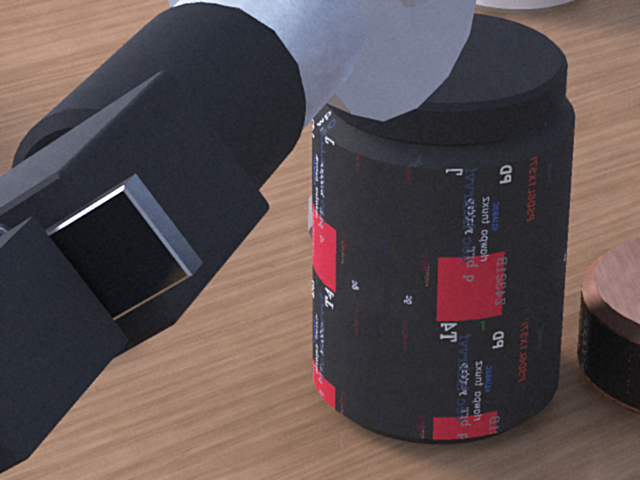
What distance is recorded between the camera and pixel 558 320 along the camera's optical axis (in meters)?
0.72

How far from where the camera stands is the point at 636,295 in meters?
0.73

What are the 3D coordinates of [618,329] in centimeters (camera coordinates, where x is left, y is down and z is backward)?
(-10.0, 3.0, -72.2)

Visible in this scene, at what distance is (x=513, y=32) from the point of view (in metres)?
0.71

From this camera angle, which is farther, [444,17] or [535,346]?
[535,346]

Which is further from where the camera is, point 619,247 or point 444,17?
point 619,247

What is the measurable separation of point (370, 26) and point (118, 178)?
0.15m

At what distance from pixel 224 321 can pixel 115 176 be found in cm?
37.6

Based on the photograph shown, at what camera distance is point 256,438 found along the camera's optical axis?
2.363 ft

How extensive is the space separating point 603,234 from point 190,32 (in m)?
0.38

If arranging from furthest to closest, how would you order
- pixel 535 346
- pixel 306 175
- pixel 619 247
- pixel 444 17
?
pixel 306 175
pixel 619 247
pixel 535 346
pixel 444 17

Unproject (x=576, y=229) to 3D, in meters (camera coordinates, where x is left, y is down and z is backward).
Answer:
(-0.102, -0.004, -0.853)

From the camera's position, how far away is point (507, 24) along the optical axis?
2.340ft

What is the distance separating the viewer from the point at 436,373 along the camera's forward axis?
2.287ft

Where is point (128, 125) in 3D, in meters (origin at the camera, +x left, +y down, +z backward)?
(0.038, -0.023, -0.426)

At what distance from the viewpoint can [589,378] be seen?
2.442 ft

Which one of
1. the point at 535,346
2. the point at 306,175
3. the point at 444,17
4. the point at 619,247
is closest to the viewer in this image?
the point at 444,17

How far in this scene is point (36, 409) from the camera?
38.0 cm

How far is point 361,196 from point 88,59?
0.35 metres

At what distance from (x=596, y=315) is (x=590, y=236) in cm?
12.1

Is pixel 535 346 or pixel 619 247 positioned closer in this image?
pixel 535 346

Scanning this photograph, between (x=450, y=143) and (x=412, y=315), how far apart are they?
0.06 meters

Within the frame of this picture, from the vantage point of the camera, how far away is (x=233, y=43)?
19.57 inches
